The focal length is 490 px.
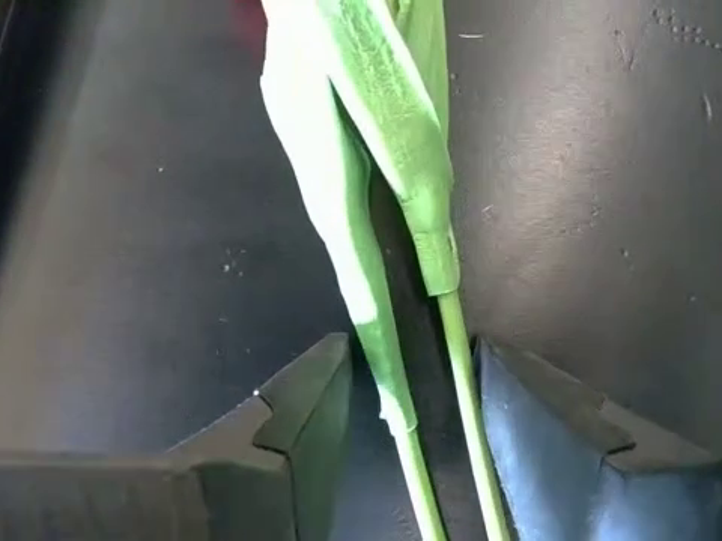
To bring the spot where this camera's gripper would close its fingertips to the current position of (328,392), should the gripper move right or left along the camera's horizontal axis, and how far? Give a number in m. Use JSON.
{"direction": "left", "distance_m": 0.019}

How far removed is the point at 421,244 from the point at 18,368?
95 millimetres

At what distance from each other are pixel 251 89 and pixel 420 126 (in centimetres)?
4.0

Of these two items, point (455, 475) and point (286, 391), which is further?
point (455, 475)

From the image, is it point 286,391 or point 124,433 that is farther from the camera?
point 124,433

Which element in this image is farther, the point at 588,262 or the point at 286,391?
the point at 588,262

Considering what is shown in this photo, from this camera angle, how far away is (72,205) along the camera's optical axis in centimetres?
11.1

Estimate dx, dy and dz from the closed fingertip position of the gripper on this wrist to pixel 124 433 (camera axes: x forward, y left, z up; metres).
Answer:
(0.000, 0.066, -0.016)

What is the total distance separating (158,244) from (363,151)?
0.050 metres

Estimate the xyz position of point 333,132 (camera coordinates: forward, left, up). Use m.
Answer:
(0.095, 0.005, 0.027)

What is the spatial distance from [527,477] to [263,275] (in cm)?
6.5

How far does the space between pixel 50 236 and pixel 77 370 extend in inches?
1.22

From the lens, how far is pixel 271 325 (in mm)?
106

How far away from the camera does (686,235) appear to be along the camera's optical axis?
0.097 meters

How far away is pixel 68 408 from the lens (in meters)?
0.111

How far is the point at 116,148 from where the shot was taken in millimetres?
110

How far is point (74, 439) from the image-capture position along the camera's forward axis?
0.363 ft

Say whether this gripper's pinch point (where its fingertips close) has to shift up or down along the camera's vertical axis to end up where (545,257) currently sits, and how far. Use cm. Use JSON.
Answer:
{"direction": "up", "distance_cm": 2.3}

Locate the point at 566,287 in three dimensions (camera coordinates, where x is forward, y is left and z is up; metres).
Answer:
(0.100, -0.043, -0.004)

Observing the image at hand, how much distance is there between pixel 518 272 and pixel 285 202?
52mm

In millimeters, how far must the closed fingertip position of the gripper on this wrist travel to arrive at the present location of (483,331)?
16

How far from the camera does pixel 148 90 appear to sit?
11.0 centimetres

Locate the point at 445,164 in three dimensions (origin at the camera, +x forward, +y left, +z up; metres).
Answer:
(0.095, -0.017, 0.021)

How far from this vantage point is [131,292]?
0.110m

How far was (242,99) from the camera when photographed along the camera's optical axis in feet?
0.352
